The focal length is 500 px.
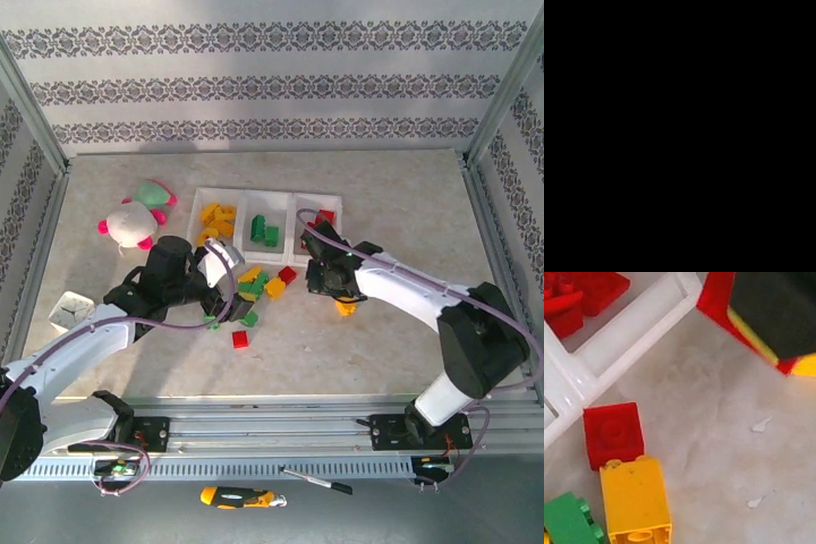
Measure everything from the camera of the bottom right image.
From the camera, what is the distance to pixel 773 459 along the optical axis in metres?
0.301

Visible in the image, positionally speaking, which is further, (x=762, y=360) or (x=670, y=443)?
(x=762, y=360)

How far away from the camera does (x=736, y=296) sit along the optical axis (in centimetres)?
22.3

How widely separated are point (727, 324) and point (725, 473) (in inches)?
3.47

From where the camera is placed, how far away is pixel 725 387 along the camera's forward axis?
331mm

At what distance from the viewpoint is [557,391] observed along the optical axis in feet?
0.885

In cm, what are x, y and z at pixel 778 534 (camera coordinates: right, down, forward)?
(5.4, 7.0, 27.4)

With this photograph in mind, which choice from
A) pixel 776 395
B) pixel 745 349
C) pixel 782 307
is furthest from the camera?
pixel 745 349

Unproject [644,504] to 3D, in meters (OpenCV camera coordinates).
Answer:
(-0.018, 0.048, 0.247)

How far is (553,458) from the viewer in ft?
0.969

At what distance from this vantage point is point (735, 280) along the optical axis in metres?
0.219

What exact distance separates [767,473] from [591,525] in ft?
0.362

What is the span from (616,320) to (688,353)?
6.6 cm

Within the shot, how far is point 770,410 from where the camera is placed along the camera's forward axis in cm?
32.1

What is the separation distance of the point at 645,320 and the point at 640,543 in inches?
5.34

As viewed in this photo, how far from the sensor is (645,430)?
31.0 cm

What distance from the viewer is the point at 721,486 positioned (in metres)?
0.290

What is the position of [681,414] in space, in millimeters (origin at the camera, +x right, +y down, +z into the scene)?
(1, 4, 318)

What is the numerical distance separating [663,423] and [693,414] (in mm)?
20

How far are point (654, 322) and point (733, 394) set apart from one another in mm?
69

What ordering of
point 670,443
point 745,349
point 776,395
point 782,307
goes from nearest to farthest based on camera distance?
point 782,307 < point 670,443 < point 776,395 < point 745,349

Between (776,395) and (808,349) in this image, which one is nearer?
(808,349)

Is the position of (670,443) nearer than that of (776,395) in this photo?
Yes
